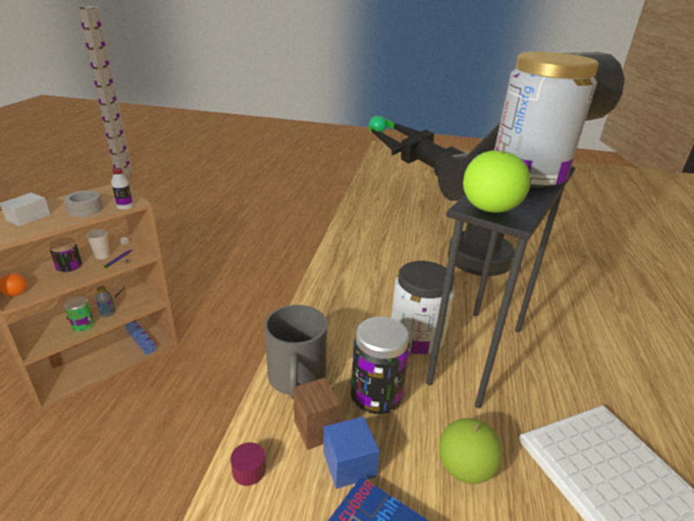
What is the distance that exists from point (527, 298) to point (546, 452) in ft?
0.774

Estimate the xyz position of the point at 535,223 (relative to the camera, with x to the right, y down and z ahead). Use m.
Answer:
(0.187, -0.037, 0.473)

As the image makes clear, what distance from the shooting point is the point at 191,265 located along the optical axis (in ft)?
8.434

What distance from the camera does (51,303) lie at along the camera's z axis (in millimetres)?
2241

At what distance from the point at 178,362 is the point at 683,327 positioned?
1.734 metres

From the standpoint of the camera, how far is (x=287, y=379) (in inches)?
23.60

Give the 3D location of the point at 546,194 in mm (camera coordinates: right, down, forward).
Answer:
(223, -73, 536)

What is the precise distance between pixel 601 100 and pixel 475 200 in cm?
31.5

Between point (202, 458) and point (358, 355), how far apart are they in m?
1.264

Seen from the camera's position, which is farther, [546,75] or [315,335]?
[315,335]

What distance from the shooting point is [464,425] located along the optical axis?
510 mm

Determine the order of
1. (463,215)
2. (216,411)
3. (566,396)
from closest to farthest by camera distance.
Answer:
(463,215), (566,396), (216,411)

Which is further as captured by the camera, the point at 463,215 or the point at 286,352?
the point at 286,352

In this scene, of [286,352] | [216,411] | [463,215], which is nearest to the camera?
[463,215]

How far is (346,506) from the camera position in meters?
0.471

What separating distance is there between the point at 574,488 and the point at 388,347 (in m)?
0.242

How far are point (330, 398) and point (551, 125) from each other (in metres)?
0.382

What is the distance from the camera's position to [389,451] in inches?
21.58

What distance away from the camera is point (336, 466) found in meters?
0.489

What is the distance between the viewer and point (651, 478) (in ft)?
1.689

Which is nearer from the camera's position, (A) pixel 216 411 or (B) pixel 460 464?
(B) pixel 460 464

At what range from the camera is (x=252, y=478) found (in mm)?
501

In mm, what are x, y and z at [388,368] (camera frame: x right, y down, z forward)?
(47, 123, 546)
